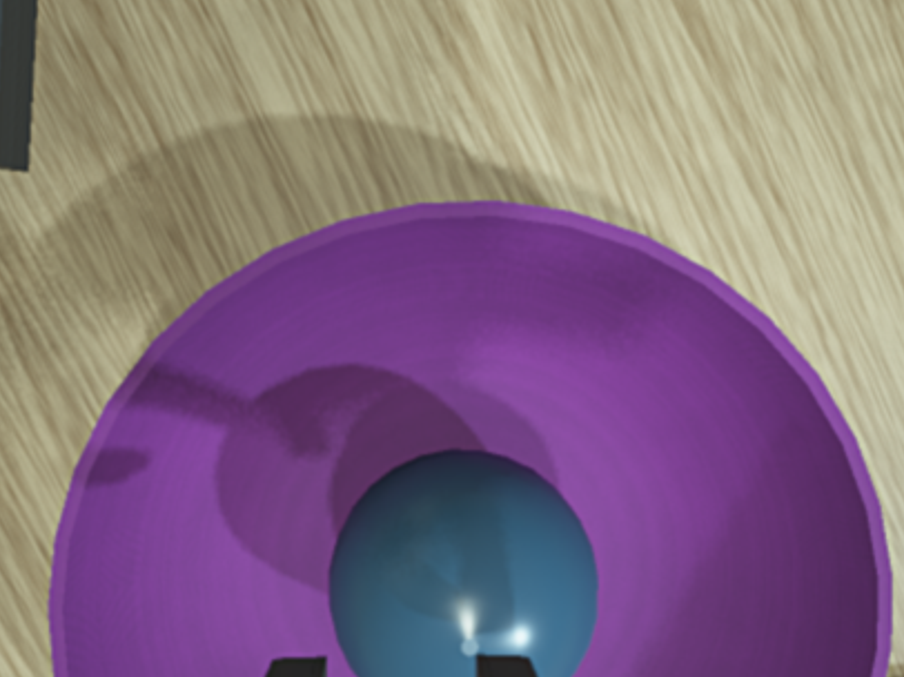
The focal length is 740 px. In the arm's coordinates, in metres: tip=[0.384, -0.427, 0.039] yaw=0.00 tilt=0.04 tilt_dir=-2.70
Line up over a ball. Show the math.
Ball: at (459, 584)
Spot straight below the gripper: (403, 633)
Offset right in the image ≈ 0.010 m
Offset up in the image ≈ 0.009 m
Image right, in the arm's axes = (cos(yaw), sin(yaw)) = (cos(0.00), sin(0.00)) = (1.000, 0.000)
Image up, in the arm's axes = (-sin(yaw), cos(yaw)) = (0.000, 1.000)
Move = offset right × image right + offset up × image up = 0.010 × (1.000, 0.000) + 0.009 × (0.000, 1.000) = (0.010, 0.009) m
Target = tip + move = (0.384, -0.427) + (0.010, 0.009) = (0.394, -0.418) m
Length of the move = √(0.010² + 0.009²) = 0.013 m
Lined up before the move (within 0.02 m)? 0.013 < 0.02, so yes
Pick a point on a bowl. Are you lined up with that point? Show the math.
Bowl: at (546, 377)
Spot straight below the gripper: (403, 633)
Offset right in the image ≈ 0.033 m
Offset up in the image ≈ 0.040 m
Image right, in the arm's axes = (cos(yaw), sin(yaw)) = (cos(0.00), sin(0.00)) = (1.000, 0.000)
Image up, in the arm's axes = (-sin(yaw), cos(yaw)) = (0.000, 1.000)
Move = offset right × image right + offset up × image up = 0.033 × (1.000, 0.000) + 0.040 × (0.000, 1.000) = (0.033, 0.040) m
Target = tip + move = (0.384, -0.427) + (0.033, 0.040) = (0.417, -0.387) m
Length of the move = √(0.033² + 0.040²) = 0.052 m
Lined up (within 0.02 m)? 0.052 ≥ 0.02, so no
